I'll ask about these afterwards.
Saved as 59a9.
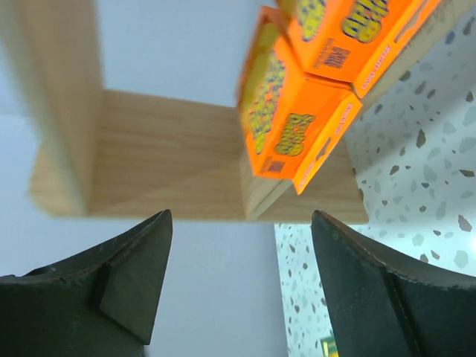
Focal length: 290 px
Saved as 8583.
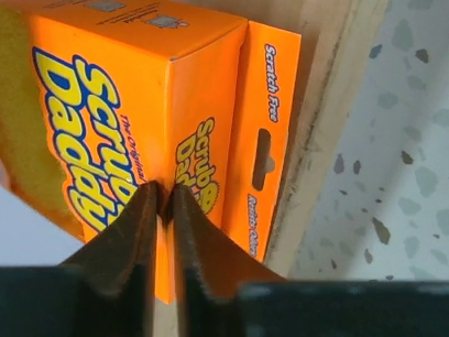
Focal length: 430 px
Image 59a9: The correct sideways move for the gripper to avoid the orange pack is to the left.
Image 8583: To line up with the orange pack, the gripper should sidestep left.
